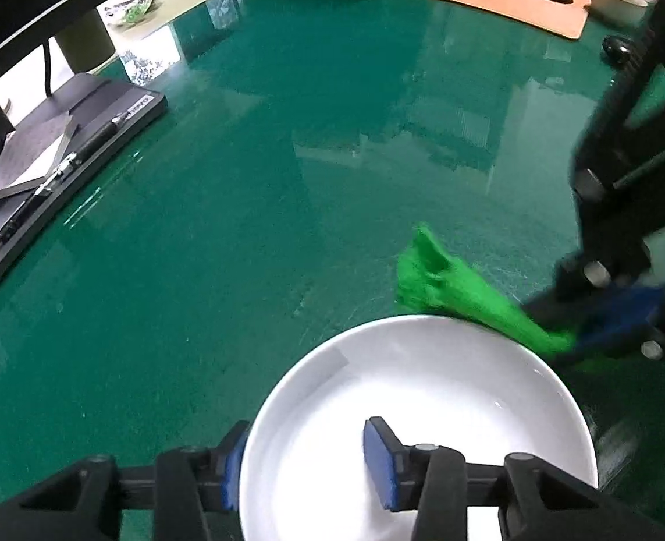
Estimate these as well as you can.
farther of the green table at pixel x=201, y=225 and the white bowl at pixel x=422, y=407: green table
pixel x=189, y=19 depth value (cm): 42.9
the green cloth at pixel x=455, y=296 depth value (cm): 13.3
